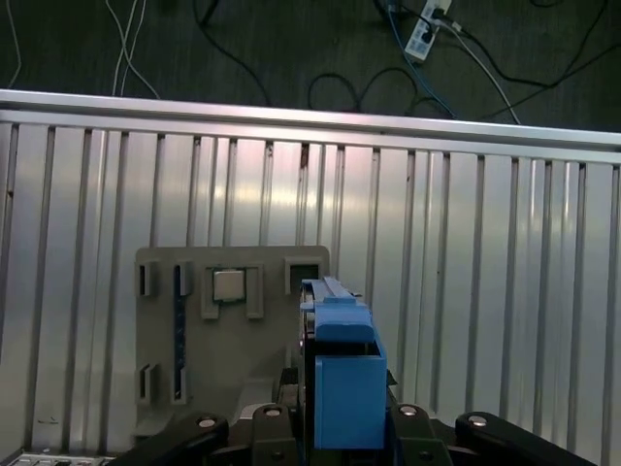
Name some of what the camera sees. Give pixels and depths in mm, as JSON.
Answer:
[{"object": "stand", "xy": [229, 336], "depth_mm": 411}]

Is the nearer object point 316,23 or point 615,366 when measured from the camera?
point 615,366

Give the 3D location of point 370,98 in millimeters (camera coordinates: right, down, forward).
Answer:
(206, -462, 1279)

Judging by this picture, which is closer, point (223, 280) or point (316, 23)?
point (223, 280)

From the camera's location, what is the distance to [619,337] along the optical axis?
0.43m

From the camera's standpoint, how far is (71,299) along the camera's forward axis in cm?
41.5

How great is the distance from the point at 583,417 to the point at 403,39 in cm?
121.0

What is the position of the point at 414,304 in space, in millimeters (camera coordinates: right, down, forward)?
(118, 74, 427)

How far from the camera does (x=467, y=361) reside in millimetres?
427

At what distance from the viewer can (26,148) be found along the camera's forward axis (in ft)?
1.37

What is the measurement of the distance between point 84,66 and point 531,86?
1.51 meters

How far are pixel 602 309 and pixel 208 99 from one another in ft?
3.90

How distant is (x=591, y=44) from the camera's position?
52.24 inches

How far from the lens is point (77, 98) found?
16.51 inches

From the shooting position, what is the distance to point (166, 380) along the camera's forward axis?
40.6 cm

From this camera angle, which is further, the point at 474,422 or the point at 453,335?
the point at 453,335

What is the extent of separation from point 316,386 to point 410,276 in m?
0.34

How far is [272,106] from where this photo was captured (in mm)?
1267
